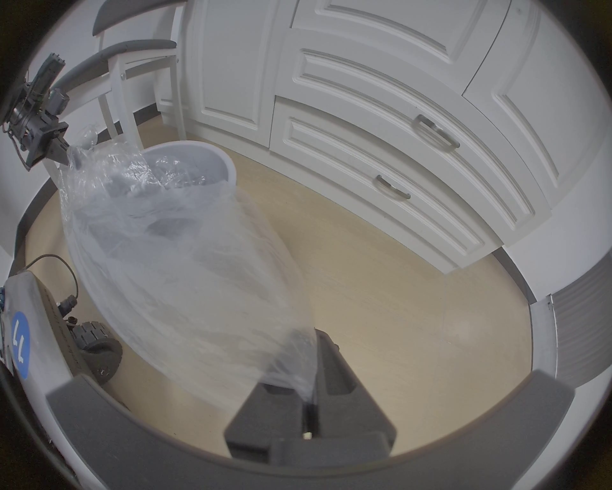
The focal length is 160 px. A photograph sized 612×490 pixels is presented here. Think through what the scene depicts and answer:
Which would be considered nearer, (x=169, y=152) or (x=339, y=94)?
(x=169, y=152)

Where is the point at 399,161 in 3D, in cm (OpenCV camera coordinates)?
(23.1, -20.5, 34.6)

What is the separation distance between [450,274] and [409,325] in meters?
0.358

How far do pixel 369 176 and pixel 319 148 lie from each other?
0.160 metres

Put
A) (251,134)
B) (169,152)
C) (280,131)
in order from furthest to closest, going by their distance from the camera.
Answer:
(251,134)
(280,131)
(169,152)

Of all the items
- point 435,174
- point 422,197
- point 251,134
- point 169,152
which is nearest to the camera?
point 169,152

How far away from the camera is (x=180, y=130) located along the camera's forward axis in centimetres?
49.5

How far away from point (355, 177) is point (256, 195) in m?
0.304

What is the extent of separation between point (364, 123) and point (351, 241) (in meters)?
0.321

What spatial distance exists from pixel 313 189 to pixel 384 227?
0.278 metres

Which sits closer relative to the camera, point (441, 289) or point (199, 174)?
point (199, 174)

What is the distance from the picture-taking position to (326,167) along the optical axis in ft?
1.519

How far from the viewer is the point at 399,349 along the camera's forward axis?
0.355 meters

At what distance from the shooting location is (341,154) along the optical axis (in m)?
0.410

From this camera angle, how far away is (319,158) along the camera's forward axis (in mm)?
451

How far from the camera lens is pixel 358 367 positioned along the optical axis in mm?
314

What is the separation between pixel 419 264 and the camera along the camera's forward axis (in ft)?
1.718

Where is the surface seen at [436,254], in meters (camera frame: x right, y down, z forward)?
(0.456, 0.031, 0.484)

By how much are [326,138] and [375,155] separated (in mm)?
136

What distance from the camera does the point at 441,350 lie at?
0.373 m

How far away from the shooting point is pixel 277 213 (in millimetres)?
478

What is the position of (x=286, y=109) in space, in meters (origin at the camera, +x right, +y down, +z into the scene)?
(-0.052, -0.371, 0.373)

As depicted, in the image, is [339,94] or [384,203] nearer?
[339,94]
